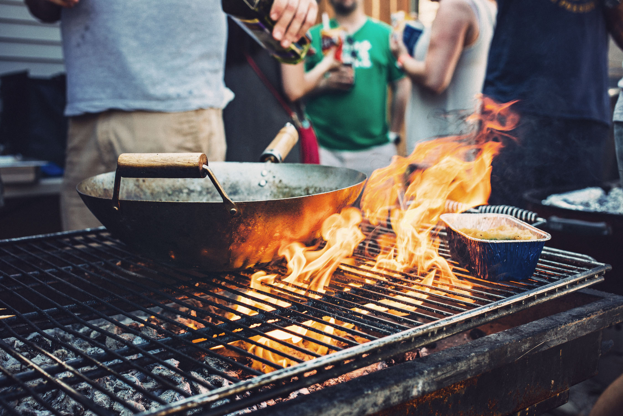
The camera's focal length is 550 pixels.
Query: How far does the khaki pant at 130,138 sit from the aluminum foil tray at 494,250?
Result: A straight line from the aluminum foil tray at 494,250 to the khaki pant at 130,138 would be 81.0 centimeters long.
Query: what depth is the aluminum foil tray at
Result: The estimated depth of the aluminum foil tray from the camera is 75.8 centimeters.
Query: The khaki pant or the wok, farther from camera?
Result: Given the khaki pant and the wok, the farther one from the lens is the khaki pant.
